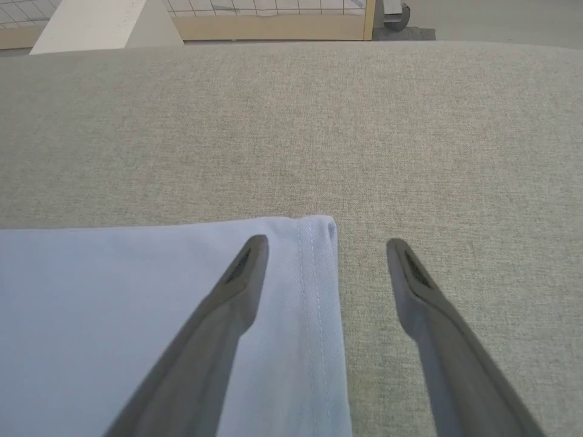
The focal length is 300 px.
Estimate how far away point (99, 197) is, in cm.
18.1
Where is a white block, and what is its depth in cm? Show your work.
Position in the image: (104, 25)
Opposite edges: (44, 27), (172, 20)
Size in the image = √((172 − 44)² + (27 − 20)²) = 128 px
True size ≈ 26.9 cm
Distance from the camera = focal length × true size ÷ size in the image = 300 × 26.9 ÷ 128 = 63.0 cm
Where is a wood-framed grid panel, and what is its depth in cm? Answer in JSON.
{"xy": [268, 25], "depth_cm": 69.6}
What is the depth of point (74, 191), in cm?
18.4
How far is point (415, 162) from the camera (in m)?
0.182
